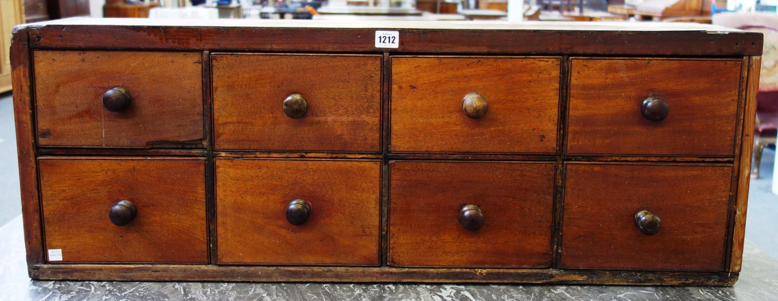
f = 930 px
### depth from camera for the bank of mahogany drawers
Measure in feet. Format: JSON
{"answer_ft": 4.2}

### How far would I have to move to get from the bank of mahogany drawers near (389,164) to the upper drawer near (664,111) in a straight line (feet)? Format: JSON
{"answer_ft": 1.2}

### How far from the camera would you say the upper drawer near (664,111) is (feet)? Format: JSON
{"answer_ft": 4.0}

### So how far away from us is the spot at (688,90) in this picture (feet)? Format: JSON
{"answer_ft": 4.1}

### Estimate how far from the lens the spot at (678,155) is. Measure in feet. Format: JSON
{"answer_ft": 4.1}

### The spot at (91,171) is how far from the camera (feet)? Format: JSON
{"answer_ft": 4.2}

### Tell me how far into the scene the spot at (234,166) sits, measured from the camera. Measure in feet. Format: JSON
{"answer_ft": 4.2}

